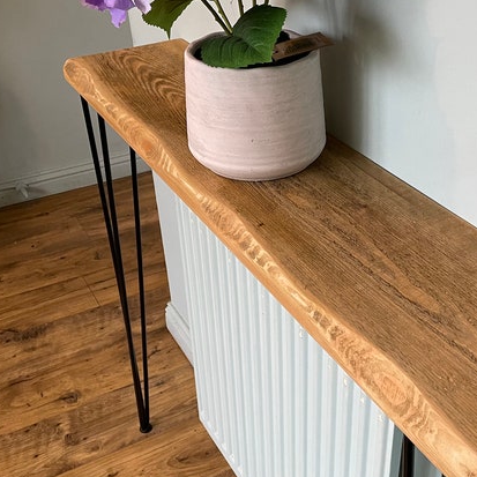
Q: How far is the pink ceramic plant pot located at (254,117) from where the picture was taken in mm?
A: About 1280 millimetres.
Q: Tell me the distance from the viewpoint to the surface at (446,6). Measure in mm.
A: About 1197 millimetres.
Q: Guess how far the surface at (448,360) is from the lens. Measure in mm.
A: About 1120 millimetres.
